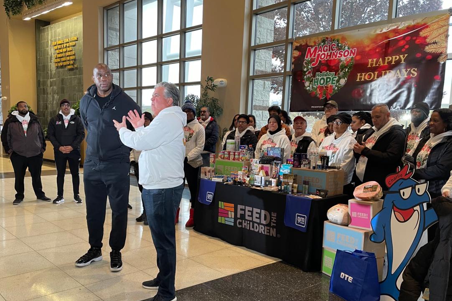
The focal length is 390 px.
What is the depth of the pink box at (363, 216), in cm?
315.4
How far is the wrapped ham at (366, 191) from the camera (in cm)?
318.8
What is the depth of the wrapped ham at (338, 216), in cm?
330.5
